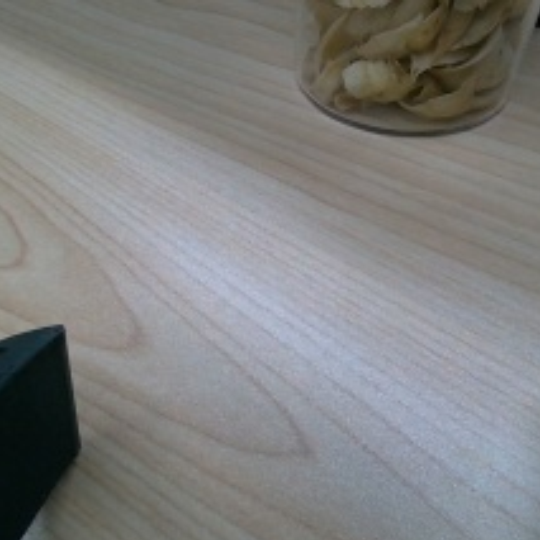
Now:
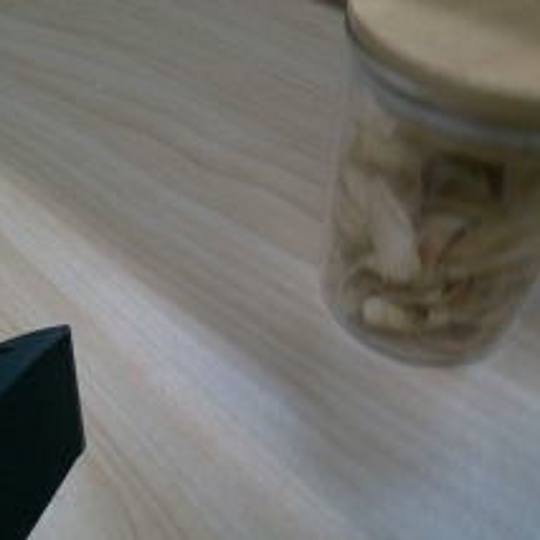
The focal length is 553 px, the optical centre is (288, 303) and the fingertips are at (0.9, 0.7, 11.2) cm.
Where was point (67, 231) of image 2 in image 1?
[28, 60]
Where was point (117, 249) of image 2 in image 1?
[81, 70]
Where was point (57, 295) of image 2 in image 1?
[19, 108]
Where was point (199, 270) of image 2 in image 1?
[169, 80]
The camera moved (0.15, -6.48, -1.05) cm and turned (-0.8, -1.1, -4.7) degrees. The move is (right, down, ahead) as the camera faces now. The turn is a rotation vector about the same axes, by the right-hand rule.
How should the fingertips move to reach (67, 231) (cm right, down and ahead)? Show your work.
Same point in image 1: (28, 60)
Lens distortion: small
With the camera's turn undone = (28, 60) rotated by (0.8, 1.1, 4.7) degrees = (60, 33)
Disparity in y = 33 - 231 = -198 px
Pixels from centre = 33 - 303 = -270 px
Depth = (focal length * move down - pixels from centre * move ahead) / disparity = (553 * (-6.48) - (-270) * (-1.05)) / (-198) = (-3583.44 - 283.5) / (-198) = -3866.94 / (-198) = 19.5 cm
Right of the camera = (x - centre x) * depth / focal length = (67 - 288) * 19.5 / 553 = -7.8 cm
Down from the camera = (y - centre y) * depth / focal length = (231 - 303) * 19.5 / 553 = -2.5 cm
Offset = (right, down, depth) - fingertips = (-7.8, -2.5, 19.5) - (0.9, 0.7, 11.2) = (-8.7, -3.2, 8.3) cm
Between the fingers? no
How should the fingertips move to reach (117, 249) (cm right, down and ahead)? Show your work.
Same point in image 1: (81, 70)
Lens distortion: small
With the camera's turn undone = (81, 70) rotated by (0.8, 1.1, 4.7) degrees = (112, 47)
Disparity in y = 47 - 249 = -202 px
Pixels from centre = 47 - 303 = -256 px
Depth = (focal length * move down - pixels from centre * move ahead) / disparity = (553 * (-6.48) - (-256) * (-1.05)) / (-202) = (-3583.44 - 268.8) / (-202) = -3852.24 / (-202) = 19.1 cm
Right of the camera = (x - centre x) * depth / focal length = (117 - 288) * 19.1 / 553 = -5.9 cm
Down from the camera = (y - centre y) * depth / focal length = (249 - 303) * 19.1 / 553 = -1.9 cm
Offset = (right, down, depth) - fingertips = (-5.9, -1.9, 19.1) - (0.9, 0.7, 11.2) = (-6.8, -2.6, 7.9) cm
Between the fingers? no
